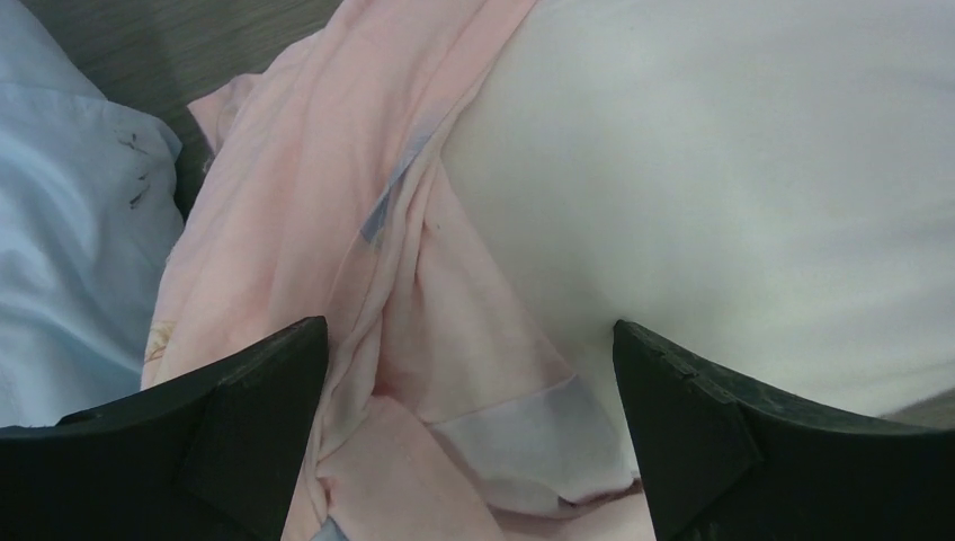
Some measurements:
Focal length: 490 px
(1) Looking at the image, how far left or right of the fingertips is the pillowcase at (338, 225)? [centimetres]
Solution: left: 3.9 cm
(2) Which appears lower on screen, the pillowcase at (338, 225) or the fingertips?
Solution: the fingertips
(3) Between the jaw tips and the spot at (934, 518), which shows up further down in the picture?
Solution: the spot at (934, 518)
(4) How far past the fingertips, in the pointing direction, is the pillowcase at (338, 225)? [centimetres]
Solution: 2.1 cm
